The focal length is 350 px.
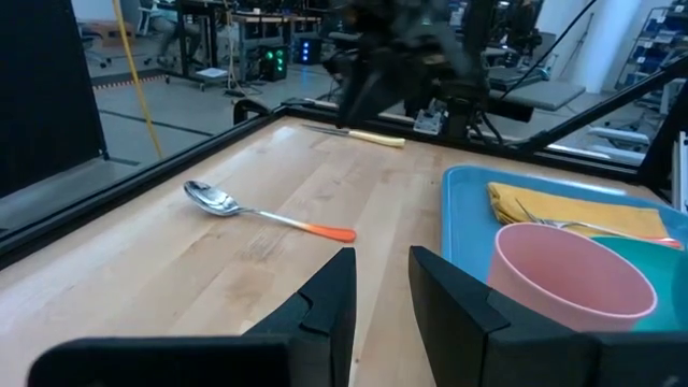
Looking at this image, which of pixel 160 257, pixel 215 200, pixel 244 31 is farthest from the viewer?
pixel 244 31

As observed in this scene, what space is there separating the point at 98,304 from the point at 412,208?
13.68 inches

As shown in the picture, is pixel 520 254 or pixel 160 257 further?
pixel 160 257

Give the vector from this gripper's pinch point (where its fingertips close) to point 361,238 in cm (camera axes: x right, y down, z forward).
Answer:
(0.6, 2.7, 27.9)

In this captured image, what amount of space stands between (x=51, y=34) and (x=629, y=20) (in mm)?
5075

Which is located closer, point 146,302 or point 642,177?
point 146,302

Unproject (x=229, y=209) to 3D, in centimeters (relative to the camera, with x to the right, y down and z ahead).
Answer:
(-13.2, 1.4, 39.2)

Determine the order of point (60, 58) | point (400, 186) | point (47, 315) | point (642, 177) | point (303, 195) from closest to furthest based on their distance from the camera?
point (47, 315), point (303, 195), point (400, 186), point (642, 177), point (60, 58)

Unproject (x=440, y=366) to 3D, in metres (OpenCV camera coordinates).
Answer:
(0.022, 0.039, 0.080)

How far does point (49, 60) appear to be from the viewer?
177.6 centimetres

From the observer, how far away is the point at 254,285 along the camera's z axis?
30.6 centimetres

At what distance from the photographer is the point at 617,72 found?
3.93 m

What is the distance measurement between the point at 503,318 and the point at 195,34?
457.7 centimetres

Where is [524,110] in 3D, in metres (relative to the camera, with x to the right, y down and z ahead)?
(0.507, -0.248, 0.991)

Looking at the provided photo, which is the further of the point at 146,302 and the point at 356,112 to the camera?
the point at 356,112

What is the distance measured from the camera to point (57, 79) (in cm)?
183.2

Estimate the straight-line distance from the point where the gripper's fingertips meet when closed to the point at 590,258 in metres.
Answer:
0.17

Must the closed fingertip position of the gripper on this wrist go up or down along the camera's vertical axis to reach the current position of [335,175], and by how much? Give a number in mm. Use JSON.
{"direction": "up", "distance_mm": 50}

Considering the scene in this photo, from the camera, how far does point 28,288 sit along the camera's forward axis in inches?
10.77

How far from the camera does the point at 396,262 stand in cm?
35.8

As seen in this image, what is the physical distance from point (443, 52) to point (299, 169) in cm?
28.8

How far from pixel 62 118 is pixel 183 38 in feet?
7.44

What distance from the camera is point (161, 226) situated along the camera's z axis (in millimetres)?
365

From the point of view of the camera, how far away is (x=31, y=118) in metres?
1.74

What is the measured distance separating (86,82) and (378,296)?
2423 millimetres

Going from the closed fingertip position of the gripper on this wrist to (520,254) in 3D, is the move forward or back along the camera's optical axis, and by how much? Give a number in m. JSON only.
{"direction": "forward", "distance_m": 0.119}

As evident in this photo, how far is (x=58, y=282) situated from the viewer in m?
0.28
